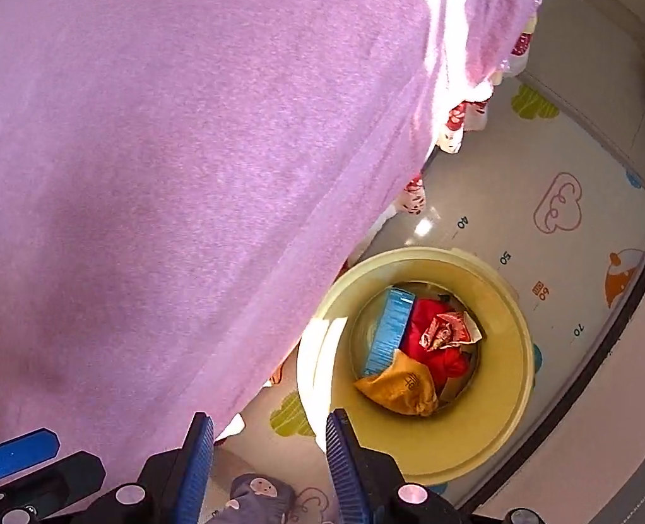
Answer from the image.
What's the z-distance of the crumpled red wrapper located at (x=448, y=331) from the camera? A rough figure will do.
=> 61 cm
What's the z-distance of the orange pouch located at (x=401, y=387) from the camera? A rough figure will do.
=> 59 cm
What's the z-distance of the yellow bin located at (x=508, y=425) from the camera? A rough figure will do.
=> 39 cm
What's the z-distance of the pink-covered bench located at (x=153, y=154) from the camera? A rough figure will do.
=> 23 cm
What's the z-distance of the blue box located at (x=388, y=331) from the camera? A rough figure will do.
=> 64 cm
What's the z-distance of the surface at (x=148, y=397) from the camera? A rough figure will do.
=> 25 cm
